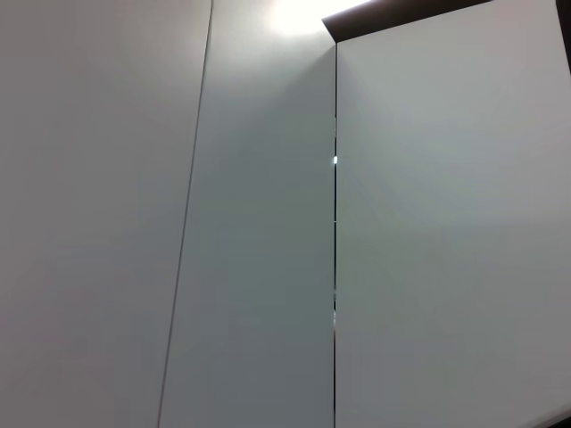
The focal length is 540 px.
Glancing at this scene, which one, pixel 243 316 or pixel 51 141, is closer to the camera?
pixel 51 141

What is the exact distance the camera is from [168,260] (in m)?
0.583

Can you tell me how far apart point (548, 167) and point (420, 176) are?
19.5 centimetres

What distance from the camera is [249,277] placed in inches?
28.39

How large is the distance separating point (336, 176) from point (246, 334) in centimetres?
43.6

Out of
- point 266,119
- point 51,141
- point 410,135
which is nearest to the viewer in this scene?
point 51,141

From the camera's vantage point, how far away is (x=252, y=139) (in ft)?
2.598

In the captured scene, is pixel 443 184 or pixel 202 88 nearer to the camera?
pixel 202 88

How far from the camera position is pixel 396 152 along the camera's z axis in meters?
0.982

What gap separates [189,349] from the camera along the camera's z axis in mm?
592

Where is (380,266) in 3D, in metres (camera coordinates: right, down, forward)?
(0.169, 0.084, 0.912)

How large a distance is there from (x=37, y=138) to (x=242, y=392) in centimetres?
38.1

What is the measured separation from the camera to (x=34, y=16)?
47.3 cm

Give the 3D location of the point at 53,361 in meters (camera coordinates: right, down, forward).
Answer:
(-0.183, 0.117, 0.443)

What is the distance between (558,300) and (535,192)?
16.9cm

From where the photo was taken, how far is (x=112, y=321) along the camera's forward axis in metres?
0.503

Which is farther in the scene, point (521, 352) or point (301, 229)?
point (301, 229)

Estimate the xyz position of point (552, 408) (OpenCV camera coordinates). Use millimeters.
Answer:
(357, 252, 716)

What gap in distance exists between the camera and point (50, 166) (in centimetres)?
46.5

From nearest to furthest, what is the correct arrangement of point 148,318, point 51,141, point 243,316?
point 51,141
point 148,318
point 243,316

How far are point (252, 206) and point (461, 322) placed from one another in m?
0.356

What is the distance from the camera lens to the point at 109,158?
0.528 m

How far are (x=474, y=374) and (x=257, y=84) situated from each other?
1.743 feet
